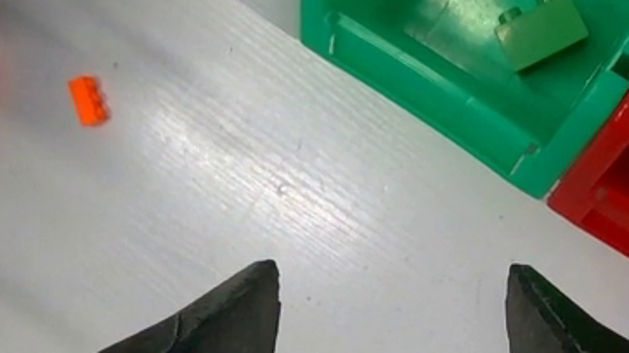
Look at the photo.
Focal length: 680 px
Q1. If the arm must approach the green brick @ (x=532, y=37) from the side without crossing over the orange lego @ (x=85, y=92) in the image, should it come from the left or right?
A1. right

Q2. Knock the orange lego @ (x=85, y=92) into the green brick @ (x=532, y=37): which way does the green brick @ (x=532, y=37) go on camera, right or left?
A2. right

